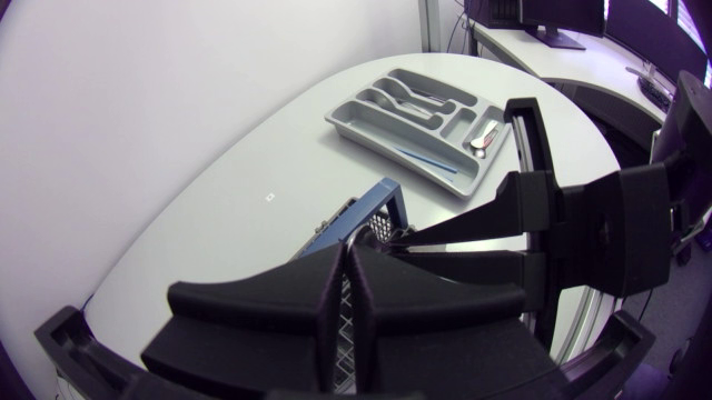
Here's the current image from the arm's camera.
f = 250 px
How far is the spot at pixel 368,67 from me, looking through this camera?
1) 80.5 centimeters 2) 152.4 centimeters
1)
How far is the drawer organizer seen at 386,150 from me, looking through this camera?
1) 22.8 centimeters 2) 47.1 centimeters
2)
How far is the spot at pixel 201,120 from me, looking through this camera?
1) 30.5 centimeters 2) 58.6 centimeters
2)
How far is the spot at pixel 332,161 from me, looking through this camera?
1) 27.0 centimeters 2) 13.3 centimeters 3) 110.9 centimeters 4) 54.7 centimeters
4)
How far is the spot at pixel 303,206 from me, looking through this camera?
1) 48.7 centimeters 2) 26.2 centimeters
1)
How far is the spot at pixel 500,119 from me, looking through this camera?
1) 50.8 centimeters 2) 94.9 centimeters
1)
